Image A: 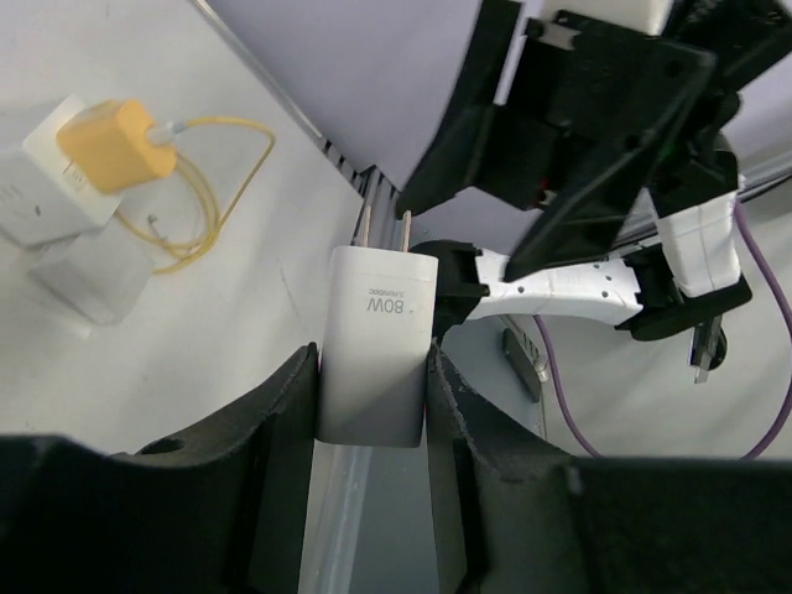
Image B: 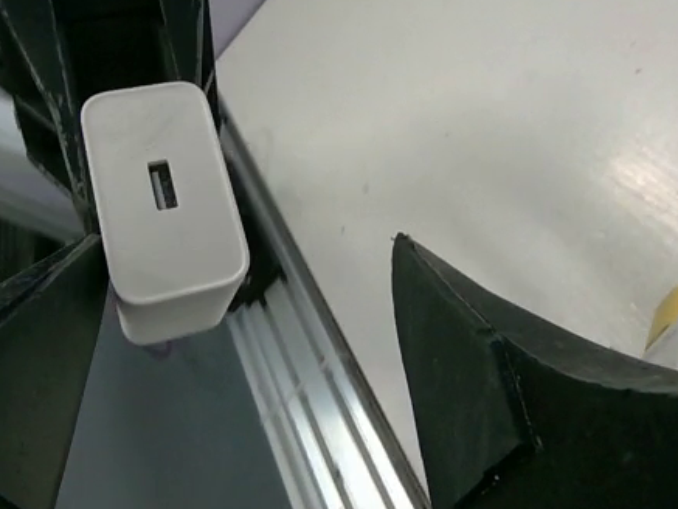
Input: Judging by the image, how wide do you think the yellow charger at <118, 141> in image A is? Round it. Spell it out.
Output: five centimetres
